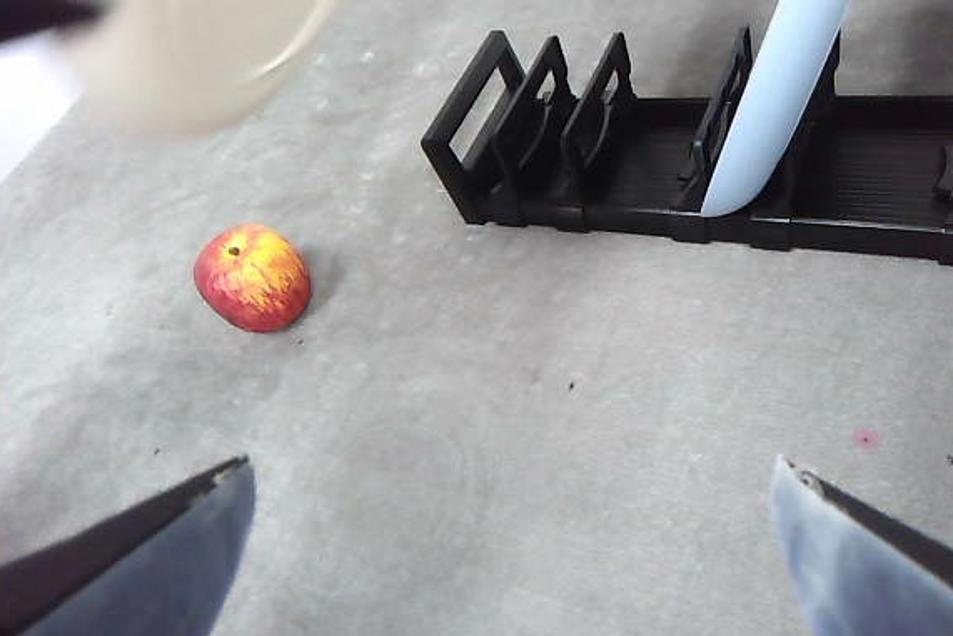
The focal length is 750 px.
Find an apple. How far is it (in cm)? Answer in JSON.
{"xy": [252, 276], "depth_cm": 50.9}
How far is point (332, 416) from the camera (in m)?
0.488
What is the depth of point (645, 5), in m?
0.632
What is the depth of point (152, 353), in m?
0.585
